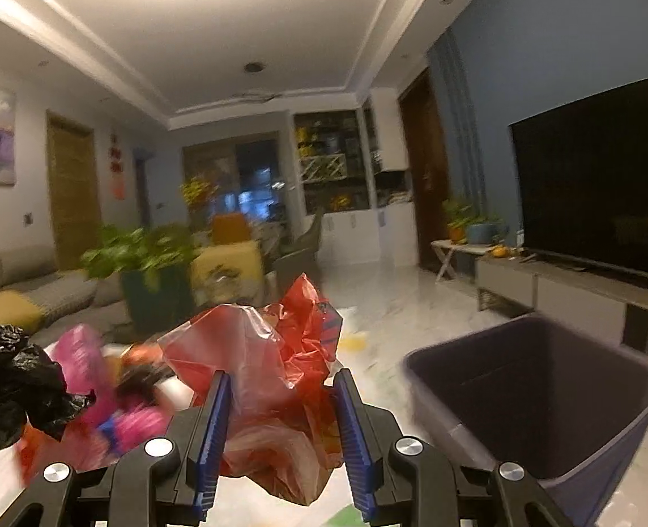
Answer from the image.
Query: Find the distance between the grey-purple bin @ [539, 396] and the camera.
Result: It's roughly 31.1cm from the lens.
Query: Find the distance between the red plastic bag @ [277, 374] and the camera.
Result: It's roughly 11.1cm from the lens.
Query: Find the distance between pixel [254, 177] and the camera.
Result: It's roughly 492.7cm from the lens.
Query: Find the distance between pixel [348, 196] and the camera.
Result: It's roughly 498.6cm from the lens.
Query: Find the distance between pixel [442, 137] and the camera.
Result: It's roughly 332.3cm from the lens.
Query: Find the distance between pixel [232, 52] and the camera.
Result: It's roughly 309.3cm from the lens.
